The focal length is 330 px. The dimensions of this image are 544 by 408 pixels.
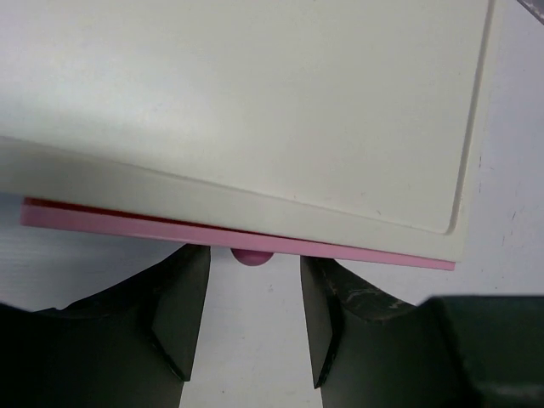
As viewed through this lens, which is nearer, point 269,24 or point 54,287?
point 269,24

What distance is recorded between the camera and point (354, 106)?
105mm

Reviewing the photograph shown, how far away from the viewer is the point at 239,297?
269 mm

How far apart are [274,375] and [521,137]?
49.2cm

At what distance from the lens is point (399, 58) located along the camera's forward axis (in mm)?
113

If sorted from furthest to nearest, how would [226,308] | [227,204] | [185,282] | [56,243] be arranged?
[226,308] → [56,243] → [185,282] → [227,204]

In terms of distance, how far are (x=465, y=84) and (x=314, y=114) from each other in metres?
0.08

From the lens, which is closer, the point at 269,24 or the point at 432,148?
the point at 269,24

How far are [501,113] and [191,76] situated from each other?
1.718 feet

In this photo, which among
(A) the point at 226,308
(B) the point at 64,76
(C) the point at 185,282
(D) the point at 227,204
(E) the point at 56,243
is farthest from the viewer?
(A) the point at 226,308

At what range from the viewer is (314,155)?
0.325 ft

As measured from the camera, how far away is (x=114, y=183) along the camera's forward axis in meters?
0.07

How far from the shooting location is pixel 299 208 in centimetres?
9.7

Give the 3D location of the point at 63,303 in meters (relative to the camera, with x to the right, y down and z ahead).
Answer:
(-0.127, 0.061, 0.207)

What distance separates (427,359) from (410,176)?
93 millimetres

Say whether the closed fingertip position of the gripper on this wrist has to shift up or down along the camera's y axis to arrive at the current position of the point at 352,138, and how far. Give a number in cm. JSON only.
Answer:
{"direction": "up", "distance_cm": 3.9}

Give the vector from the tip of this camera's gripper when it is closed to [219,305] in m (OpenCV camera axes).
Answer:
(-0.031, 0.060, 0.112)

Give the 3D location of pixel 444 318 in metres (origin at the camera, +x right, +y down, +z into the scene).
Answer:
(0.019, 0.012, 0.035)

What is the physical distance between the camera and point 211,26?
79 millimetres

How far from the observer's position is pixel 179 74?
77 mm

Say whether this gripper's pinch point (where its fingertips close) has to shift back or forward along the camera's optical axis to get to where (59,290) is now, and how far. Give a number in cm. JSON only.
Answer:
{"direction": "forward", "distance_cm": 5.6}

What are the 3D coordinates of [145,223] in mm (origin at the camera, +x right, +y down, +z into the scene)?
(-29, 4, 79)

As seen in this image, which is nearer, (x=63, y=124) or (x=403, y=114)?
(x=63, y=124)

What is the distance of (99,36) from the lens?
6.8 cm

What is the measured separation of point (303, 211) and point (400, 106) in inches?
2.13

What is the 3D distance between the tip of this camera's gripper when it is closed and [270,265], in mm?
137

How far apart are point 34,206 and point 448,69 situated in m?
0.14
